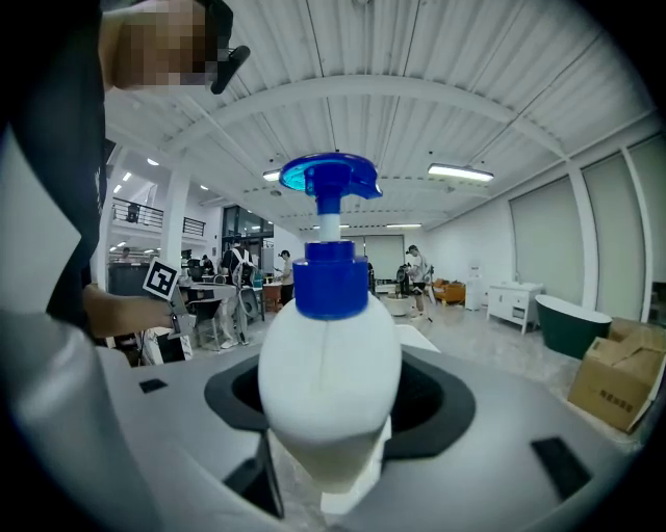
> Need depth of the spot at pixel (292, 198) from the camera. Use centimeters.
351 centimeters
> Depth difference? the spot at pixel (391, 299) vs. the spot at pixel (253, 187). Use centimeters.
69 centimeters
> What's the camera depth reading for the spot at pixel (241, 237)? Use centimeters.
739 centimeters
